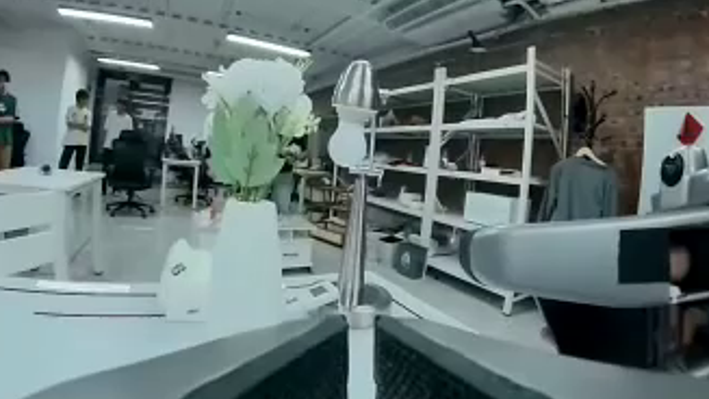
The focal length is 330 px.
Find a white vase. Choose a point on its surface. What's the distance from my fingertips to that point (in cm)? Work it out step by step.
Where the fingertips would meet: at (377, 304), depth ≈ 11.0 cm
White vase: at (243, 298), depth ≈ 27.1 cm
Ahead = object depth - fingertip depth = 27.1 - 11.0 = 16.1 cm
Right of the fingertips ≈ -10.7 cm
Down from the fingertips ≈ 7.6 cm
Straight-line distance = √(ahead² + right² + down²) = √(16.1² + (-10.7)² + 7.6²) = 20.8 cm
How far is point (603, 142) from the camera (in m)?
2.20
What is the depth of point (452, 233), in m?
3.10
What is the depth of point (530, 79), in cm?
213.7
